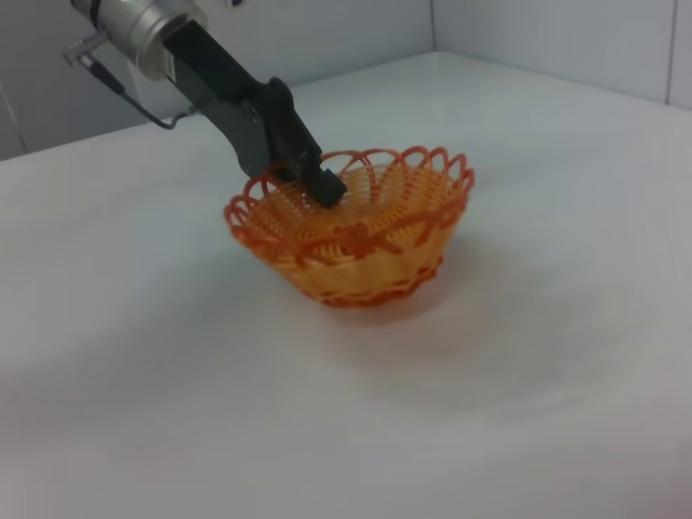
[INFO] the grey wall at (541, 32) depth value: 69.5 cm
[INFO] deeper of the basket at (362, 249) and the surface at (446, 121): The surface at (446, 121)
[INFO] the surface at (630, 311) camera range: 32.5 cm
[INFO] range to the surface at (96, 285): 43.5 cm
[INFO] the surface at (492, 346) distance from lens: 31.6 cm
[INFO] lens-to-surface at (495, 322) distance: 33.3 cm
